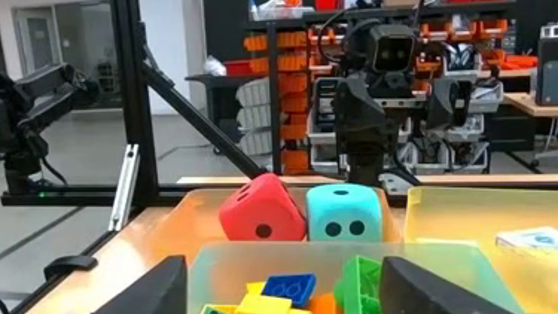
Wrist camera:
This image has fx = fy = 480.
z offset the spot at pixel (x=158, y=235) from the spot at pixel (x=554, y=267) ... 7 centimeters.
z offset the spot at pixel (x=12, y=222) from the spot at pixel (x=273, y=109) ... 48 centimeters.
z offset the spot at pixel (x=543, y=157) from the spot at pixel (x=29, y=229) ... 72 centimeters.
